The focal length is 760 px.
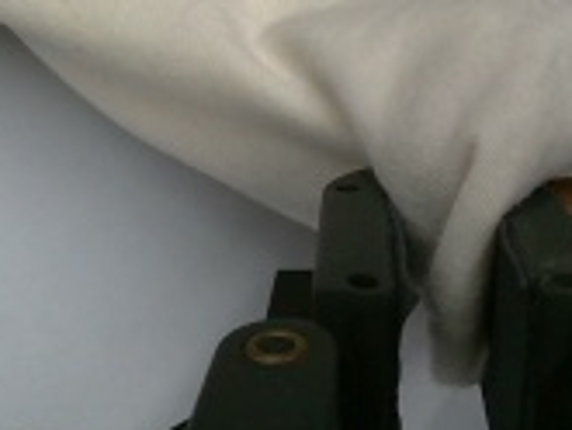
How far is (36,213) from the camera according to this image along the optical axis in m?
0.158

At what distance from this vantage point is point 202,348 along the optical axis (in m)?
0.140

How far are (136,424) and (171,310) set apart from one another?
0.022m

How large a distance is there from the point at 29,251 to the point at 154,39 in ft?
0.181

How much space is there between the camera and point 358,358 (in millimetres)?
81

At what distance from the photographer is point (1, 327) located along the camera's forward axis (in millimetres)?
145

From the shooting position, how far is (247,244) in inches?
5.92

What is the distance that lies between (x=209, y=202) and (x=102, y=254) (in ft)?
0.076

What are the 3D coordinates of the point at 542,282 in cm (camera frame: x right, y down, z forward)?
(2.8, 0.7, 7.8)

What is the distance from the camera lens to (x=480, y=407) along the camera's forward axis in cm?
13.0

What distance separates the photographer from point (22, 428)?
13.5cm

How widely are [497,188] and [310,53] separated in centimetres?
3.6

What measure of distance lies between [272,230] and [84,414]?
1.88 inches

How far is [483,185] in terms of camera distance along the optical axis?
9.5 cm

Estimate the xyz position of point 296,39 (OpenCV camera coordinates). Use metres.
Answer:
(0.002, -0.027, 0.116)

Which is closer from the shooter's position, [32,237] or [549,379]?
[549,379]

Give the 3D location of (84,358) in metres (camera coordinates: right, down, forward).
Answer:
(-0.036, 0.026, 0.141)

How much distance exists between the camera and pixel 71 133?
0.167 meters
